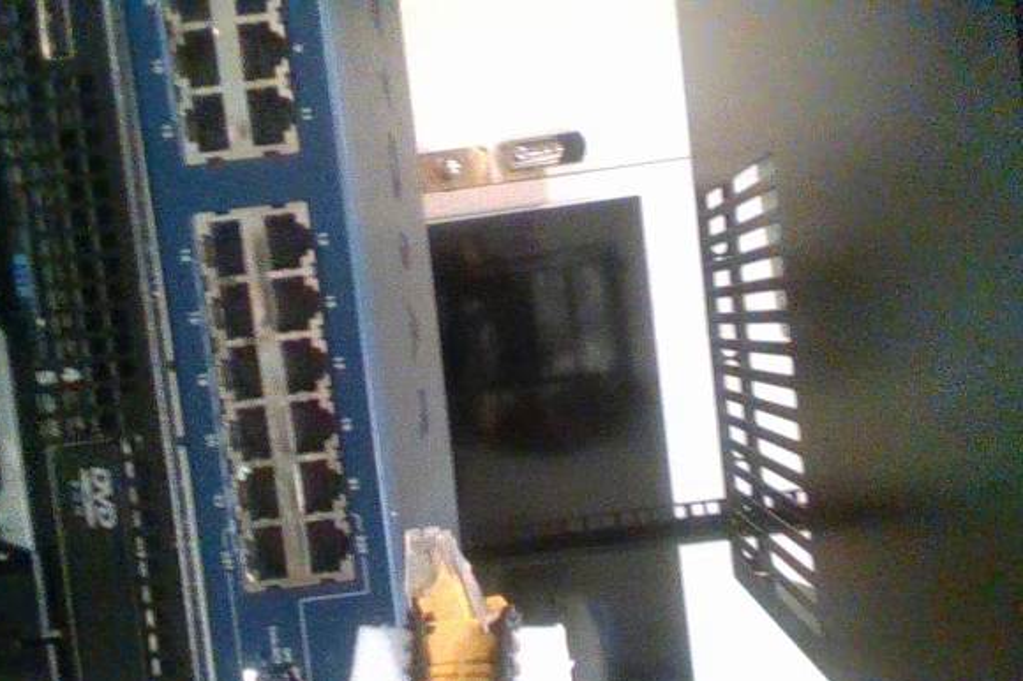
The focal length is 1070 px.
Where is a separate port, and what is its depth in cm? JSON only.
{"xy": [288, 239], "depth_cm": 24.5}
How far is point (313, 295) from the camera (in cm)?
24.6
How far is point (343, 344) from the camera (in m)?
0.247
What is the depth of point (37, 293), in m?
0.234
